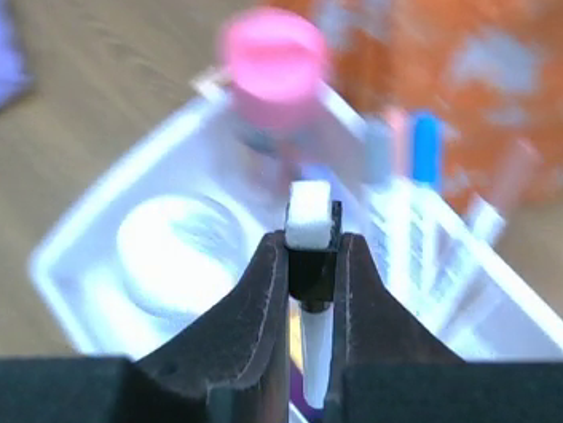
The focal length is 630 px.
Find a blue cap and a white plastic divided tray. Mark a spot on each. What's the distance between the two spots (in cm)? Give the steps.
Blue cap: pixel (426, 147), depth ≈ 26.8 cm
White plastic divided tray: pixel (182, 158), depth ≈ 31.4 cm
Gap in the image plane ≈ 11.6 cm
Depth gap = 31.4 - 26.8 = 4.6 cm
Distance = sqrt(gap in the image plane^2 + depth gap^2) = sqrt(11.6^2 + 4.6^2) = 12.5 cm
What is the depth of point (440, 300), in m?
0.28
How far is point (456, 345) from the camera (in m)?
0.30
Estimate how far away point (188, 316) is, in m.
0.28
